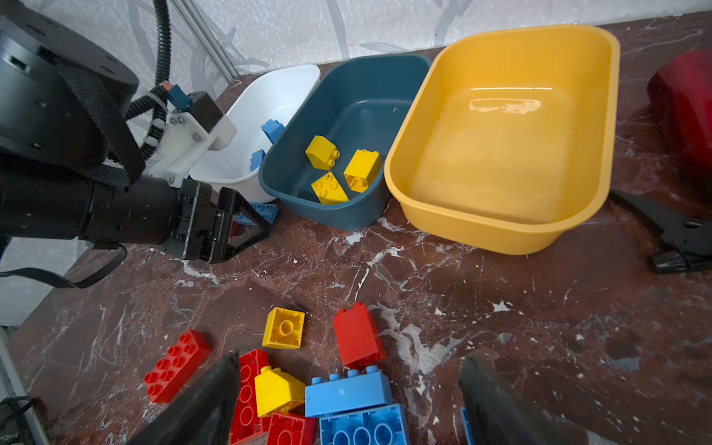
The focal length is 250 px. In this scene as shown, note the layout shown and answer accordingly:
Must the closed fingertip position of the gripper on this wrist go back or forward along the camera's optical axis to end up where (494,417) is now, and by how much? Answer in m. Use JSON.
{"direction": "back", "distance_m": 0.022}

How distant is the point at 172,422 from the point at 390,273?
0.216 m

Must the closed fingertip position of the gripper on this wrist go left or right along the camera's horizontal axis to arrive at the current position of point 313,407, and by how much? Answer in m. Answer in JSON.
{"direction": "left", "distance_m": 0.024}

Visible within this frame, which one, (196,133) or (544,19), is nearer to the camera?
(196,133)

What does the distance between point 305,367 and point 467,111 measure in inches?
13.58

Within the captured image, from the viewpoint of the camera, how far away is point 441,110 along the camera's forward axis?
32.8 centimetres

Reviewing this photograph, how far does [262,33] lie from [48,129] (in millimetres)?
616

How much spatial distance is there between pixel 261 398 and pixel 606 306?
0.281 metres

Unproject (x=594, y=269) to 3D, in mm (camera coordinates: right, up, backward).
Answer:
(201, -34, -203)

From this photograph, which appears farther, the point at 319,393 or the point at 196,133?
the point at 196,133

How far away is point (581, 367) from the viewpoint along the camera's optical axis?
0.177 metres

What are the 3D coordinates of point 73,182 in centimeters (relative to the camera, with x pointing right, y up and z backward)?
(-18.4, 2.7, -16.9)

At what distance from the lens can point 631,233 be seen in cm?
20.7

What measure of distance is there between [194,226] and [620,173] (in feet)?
1.278

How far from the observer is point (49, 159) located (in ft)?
0.465

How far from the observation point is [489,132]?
301 mm

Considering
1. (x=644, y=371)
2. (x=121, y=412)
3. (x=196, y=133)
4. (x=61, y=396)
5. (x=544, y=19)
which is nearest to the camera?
(x=644, y=371)

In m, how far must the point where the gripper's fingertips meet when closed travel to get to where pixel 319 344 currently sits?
0.168

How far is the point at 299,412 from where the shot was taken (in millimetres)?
223

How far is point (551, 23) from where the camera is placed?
38.7cm

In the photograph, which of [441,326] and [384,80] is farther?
[384,80]

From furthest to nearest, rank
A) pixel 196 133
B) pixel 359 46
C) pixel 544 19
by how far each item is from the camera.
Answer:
1. pixel 359 46
2. pixel 544 19
3. pixel 196 133

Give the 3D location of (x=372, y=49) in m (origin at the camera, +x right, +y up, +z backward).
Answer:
(0.055, 0.347, -0.531)

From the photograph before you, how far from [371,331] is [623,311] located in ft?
0.611

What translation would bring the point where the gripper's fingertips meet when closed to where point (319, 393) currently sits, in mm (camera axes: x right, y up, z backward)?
(-20, -74, -103)

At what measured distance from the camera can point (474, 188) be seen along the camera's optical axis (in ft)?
0.892

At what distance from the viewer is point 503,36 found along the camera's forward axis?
11.30 inches
